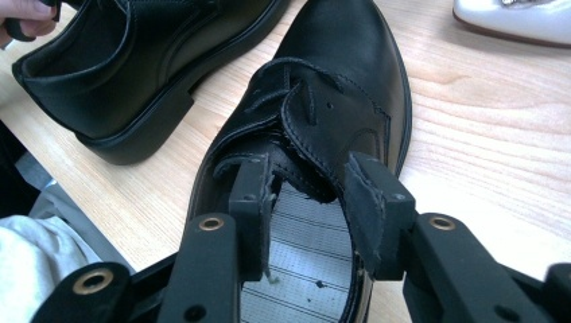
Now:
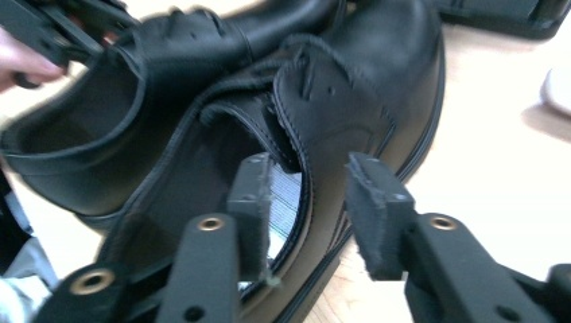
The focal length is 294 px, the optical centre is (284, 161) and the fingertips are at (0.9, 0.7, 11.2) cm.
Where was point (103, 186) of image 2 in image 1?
[103, 109]
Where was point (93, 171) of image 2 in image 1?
[94, 94]
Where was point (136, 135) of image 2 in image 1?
[127, 61]
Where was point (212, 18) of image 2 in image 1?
out of view
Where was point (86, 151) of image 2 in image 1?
[87, 74]
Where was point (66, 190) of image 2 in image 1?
[72, 111]
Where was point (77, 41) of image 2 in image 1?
out of view
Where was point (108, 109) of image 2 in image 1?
[102, 38]
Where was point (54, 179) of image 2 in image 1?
[61, 101]
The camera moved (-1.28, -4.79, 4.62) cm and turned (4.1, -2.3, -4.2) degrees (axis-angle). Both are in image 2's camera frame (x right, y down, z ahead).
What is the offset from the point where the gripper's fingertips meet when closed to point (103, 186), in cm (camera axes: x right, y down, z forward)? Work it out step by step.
Same point in image 1: (103, 109)
Lens distortion: small
Without the rotation = (103, 109) rotated by (-4.1, 2.3, 4.2) degrees = (124, 119)
Disparity in y = 119 - 186 = -67 px
Pixels from centre = 119 - 161 = -42 px
Depth = (focal length × move down - pixels from centre × move ahead) / disparity = (294 × (-4.79) - (-42) × 4.62) / (-67) = (-1408.26 - (-194.04)) / (-67) = -1214.22 / (-67) = 18.1 cm
Right of the camera ≈ -11.3 cm
Down from the camera ≈ 1.6 cm
Offset = (right, down, depth) - fingertips = (-11.3, 1.6, 18.1) - (0.9, 0.7, 11.2) = (-12.2, 0.9, 6.9) cm
Between the fingers? no
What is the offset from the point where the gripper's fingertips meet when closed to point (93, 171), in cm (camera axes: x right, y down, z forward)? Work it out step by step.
Same point in image 1: (94, 94)
Lens distortion: small
Without the rotation = (94, 94) rotated by (-4.1, 2.3, 4.2) degrees = (117, 104)
Disparity in y = 104 - 171 = -67 px
Pixels from centre = 104 - 161 = -57 px
Depth = (focal length × move down - pixels from centre × move ahead) / disparity = (294 × (-4.79) - (-57) × 4.62) / (-67) = (-1408.26 - (-263.34)) / (-67) = -1144.92 / (-67) = 17.1 cm
Right of the camera = (x - centre x) × depth / focal length = (93 - 284) × 17.1 / 294 = -11.1 cm
Down from the camera = (y - centre y) × depth / focal length = (171 - 161) × 17.1 / 294 = 0.6 cm
Offset = (right, down, depth) - fingertips = (-11.1, 0.6, 17.1) - (0.9, 0.7, 11.2) = (-12.0, -0.1, 5.9) cm
Between the fingers? no
